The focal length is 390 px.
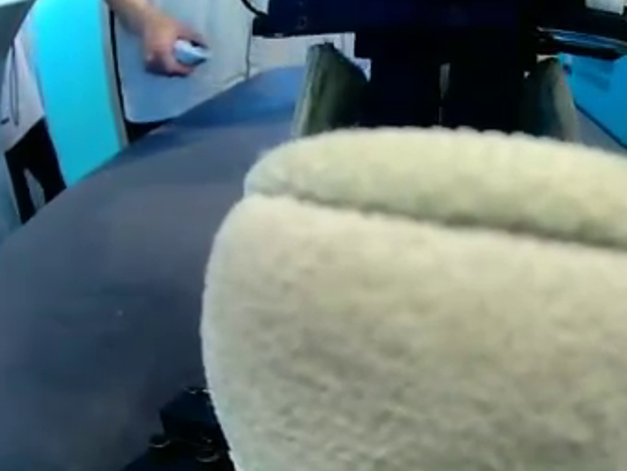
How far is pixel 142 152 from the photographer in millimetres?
470

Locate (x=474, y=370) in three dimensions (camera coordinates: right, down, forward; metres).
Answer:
(0.016, 0.014, 0.035)

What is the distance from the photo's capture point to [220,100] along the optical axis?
2.194ft

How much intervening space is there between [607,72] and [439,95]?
432mm

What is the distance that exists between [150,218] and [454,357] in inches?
11.92

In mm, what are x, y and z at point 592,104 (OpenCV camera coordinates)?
(359, -181, 398)

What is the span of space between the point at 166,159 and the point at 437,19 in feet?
1.292

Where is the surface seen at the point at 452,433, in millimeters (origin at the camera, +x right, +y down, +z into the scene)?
(14, 22, 36)

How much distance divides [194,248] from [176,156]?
216mm

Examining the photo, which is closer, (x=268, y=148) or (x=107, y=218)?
(x=107, y=218)

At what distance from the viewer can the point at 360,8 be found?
0.091m

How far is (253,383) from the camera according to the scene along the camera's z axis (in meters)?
0.049

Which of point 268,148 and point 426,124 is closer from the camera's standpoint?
point 426,124

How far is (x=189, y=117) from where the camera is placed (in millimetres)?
595

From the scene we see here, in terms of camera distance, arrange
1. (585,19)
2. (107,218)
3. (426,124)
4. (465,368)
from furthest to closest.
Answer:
(107,218), (426,124), (585,19), (465,368)

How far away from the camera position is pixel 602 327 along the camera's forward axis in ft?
0.100

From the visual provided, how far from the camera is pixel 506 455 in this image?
34mm

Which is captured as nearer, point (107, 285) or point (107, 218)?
point (107, 285)

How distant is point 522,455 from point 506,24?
0.293ft

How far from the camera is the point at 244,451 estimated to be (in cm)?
5.3

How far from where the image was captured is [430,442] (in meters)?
0.037

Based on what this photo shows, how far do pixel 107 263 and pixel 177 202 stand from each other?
8.6 cm

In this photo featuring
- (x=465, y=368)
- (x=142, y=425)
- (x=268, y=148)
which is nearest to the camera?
(x=465, y=368)
